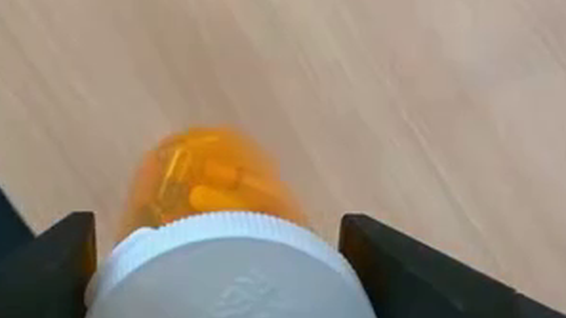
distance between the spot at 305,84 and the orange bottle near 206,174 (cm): 8
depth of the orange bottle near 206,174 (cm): 12
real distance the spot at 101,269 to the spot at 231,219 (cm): 2
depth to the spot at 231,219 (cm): 9
